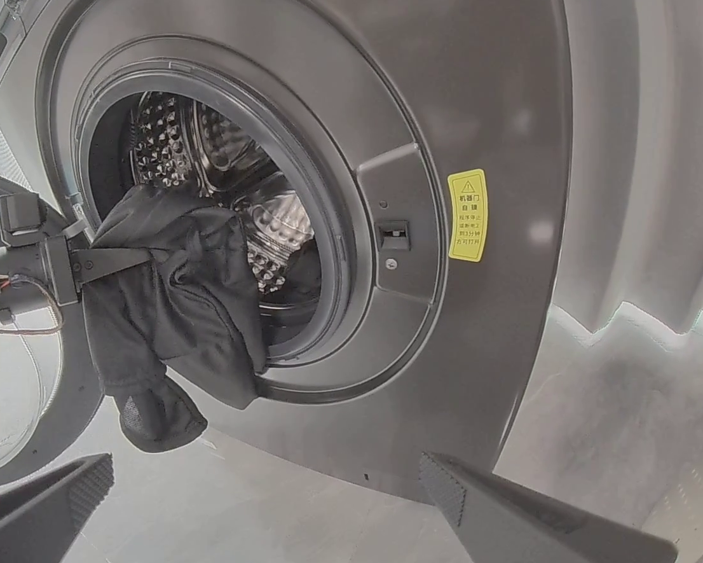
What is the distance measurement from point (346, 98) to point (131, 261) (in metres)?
0.21

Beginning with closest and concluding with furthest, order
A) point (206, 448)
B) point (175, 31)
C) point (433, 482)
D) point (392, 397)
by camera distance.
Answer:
point (433, 482), point (175, 31), point (392, 397), point (206, 448)

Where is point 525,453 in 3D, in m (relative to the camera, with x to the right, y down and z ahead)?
(0.309, 0.282, 0.511)

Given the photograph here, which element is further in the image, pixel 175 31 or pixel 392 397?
pixel 392 397

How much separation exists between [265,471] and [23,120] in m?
0.67

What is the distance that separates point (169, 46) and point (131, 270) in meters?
0.18

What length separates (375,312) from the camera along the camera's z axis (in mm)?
261

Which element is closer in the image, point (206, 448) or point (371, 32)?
point (371, 32)

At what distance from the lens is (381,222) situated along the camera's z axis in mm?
211

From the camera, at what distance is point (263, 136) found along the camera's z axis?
0.633ft

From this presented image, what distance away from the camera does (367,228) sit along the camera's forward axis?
21.9 centimetres

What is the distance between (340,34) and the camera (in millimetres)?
144

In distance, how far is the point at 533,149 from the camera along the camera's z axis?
151 mm

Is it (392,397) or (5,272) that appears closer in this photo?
(5,272)

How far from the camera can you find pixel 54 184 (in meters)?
0.29

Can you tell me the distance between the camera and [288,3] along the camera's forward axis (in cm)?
13.8

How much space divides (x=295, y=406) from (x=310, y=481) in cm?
23.2

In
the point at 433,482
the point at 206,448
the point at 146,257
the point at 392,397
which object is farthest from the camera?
the point at 206,448

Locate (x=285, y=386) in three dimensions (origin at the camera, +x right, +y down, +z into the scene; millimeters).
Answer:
(-79, 131, 392)

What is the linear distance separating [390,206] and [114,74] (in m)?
0.24

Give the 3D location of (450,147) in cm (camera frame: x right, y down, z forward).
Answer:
(5.2, -6.7, 16.4)

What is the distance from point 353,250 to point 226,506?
54.1 cm

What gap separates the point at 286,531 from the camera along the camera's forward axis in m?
0.45
